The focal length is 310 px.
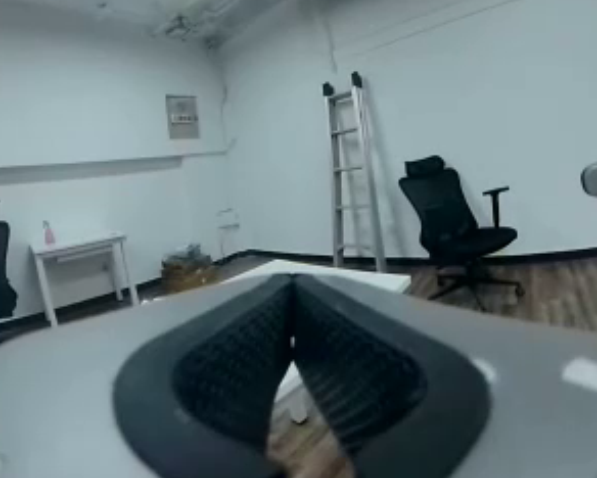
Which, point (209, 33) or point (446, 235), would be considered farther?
point (209, 33)

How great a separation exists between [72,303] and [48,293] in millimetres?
562

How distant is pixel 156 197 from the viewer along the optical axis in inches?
113.02

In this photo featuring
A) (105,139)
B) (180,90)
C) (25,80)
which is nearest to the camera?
(25,80)

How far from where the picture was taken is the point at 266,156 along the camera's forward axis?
312.4 centimetres

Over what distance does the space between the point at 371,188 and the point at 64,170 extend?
2557mm

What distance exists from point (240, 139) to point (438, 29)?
2323 mm

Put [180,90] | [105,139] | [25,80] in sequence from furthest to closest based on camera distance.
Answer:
[180,90] > [105,139] > [25,80]

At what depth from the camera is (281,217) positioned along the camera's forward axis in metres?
3.241

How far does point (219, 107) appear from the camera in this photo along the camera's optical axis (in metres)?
3.259

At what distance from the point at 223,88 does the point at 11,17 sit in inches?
92.13

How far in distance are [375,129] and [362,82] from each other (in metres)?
0.424

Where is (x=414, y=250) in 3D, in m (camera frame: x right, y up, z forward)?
(0.952, -0.123, 2.567)

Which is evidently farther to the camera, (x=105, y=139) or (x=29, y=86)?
(x=105, y=139)

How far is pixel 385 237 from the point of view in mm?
2674

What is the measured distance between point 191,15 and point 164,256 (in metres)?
2.480

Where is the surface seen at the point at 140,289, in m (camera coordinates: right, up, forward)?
(-1.484, -0.544, 2.856)

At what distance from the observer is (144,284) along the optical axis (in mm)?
2883

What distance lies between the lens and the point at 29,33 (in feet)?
5.327

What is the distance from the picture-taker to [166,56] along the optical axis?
2.653m

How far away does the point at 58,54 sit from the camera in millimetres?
1860

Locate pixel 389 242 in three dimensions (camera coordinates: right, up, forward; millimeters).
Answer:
(773, -47, 2664)

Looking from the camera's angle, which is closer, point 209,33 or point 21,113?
point 21,113
